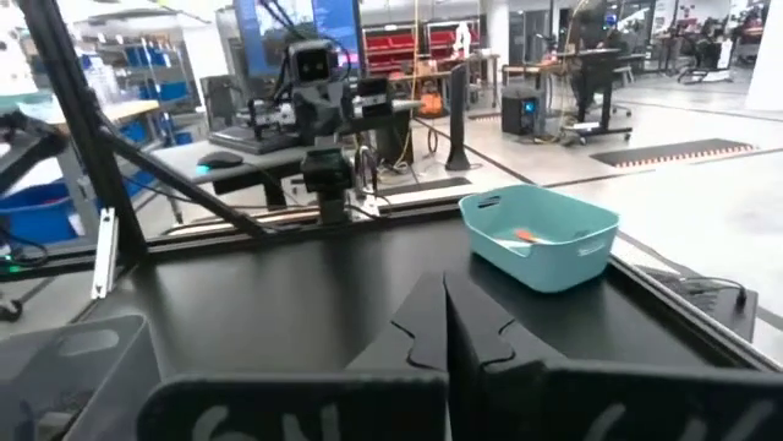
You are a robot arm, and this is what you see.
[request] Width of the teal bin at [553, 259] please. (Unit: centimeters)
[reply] ~21.2 cm
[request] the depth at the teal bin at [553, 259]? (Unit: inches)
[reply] ~18.6 in
